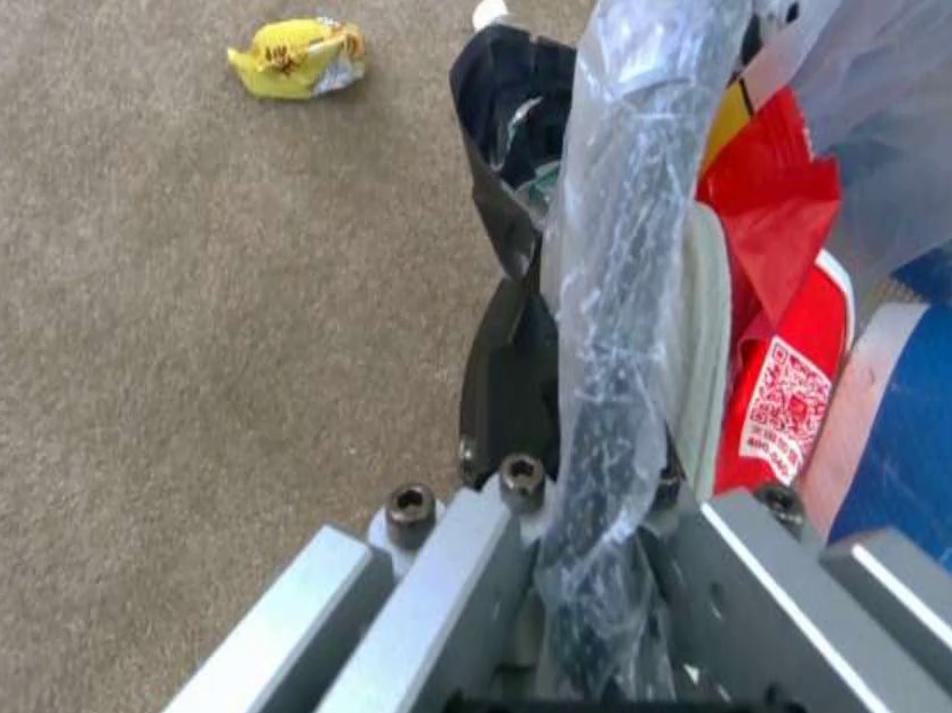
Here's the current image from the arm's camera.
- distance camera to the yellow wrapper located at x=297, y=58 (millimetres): 411
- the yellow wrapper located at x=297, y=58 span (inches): 3.7
